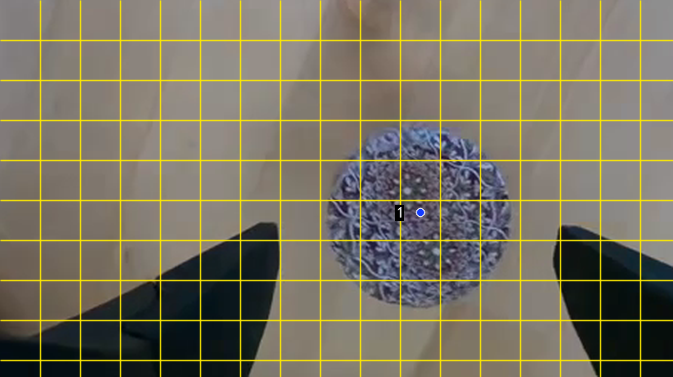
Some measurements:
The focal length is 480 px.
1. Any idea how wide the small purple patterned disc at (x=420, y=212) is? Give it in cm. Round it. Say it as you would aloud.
six centimetres
